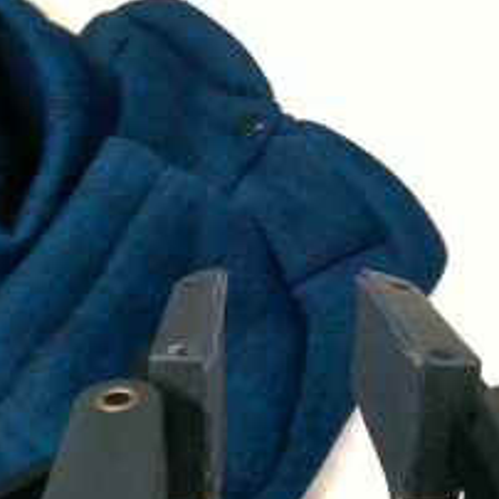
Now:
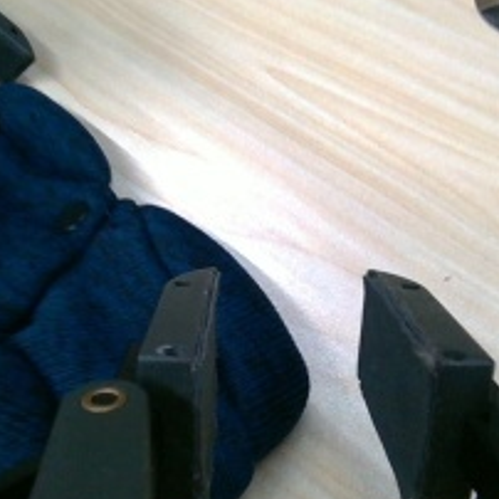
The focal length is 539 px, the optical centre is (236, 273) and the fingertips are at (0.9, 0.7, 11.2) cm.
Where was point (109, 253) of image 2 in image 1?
[286, 152]
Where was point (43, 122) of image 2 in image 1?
[214, 42]
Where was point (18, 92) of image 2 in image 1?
[184, 13]
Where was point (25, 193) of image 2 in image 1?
[203, 103]
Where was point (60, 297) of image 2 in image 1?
[254, 187]
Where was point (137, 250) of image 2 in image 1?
[309, 151]
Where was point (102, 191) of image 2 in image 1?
[272, 105]
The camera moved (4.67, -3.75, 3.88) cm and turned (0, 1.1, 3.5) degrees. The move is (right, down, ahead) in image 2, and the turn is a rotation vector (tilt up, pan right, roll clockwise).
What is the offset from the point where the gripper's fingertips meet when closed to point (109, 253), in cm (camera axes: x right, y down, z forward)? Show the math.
In image 1: (286, 152)
Lens distortion: small
With the camera's turn undone = (286, 152) rotated by (0, -1.1, -3.5) degrees = (268, 150)
Parallax in x = 268 - 109 = 159 px
Pixels from centre = 268 - 236 = 32 px
Depth = (focal length * move right - pixels from centre * move ahead) / parallax = (539 * 4.67 - 32 * 3.88) / 159 = (2517.13 - 124.16) / 159 = 2392.97 / 159 = 15.1 cm
Right of the camera = (x - centre x) * depth / focal length = (109 - 236) * 15.1 / 539 = -3.6 cm
Down from the camera = (y - centre y) * depth / focal length = (253 - 273) * 15.1 / 539 = -0.6 cm
Offset = (right, down, depth) - fingertips = (-3.6, -0.6, 15.1) - (0.9, 0.7, 11.2) = (-4.5, -1.3, 3.9) cm
Is that point where the fingertips would close? no
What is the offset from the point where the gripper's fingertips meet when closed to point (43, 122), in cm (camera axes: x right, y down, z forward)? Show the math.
In image 1: (214, 42)
Lens distortion: small
With the camera's turn undone = (214, 42) rotated by (0, -1.1, -3.5) degrees = (190, 44)
Parallax in x = 190 - 43 = 147 px
Pixels from centre = 190 - 236 = -46 px
Depth = (focal length * move right - pixels from centre * move ahead) / parallax = (539 * 4.67 - (-46) * 3.88) / 147 = (2517.13 - (-178.48)) / 147 = 2695.61 / 147 = 18.3 cm
Right of the camera = (x - centre x) * depth / focal length = (43 - 236) * 18.3 / 539 = -6.6 cm
Down from the camera = (y - centre y) * depth / focal length = (122 - 273) * 18.3 / 539 = -5.1 cm
Offset = (right, down, depth) - fingertips = (-6.6, -5.1, 18.3) - (0.9, 0.7, 11.2) = (-7.5, -5.8, 7.1) cm
Is that point where the fingertips would close? no
